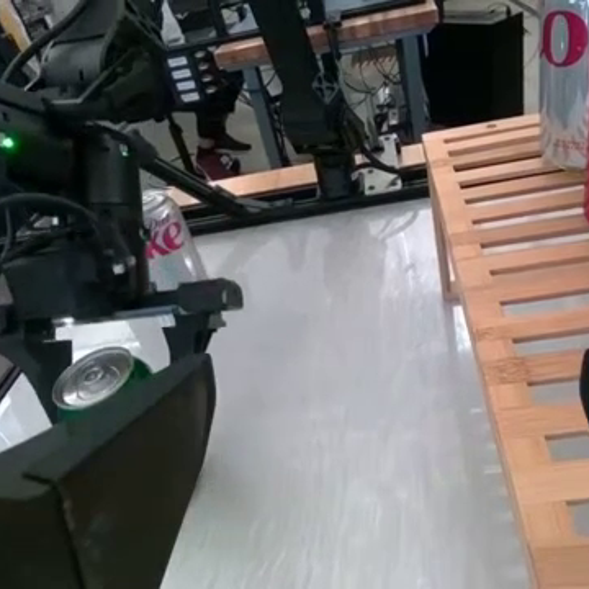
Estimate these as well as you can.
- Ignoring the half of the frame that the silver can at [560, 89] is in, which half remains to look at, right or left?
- left
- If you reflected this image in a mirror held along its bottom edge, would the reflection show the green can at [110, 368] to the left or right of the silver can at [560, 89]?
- left
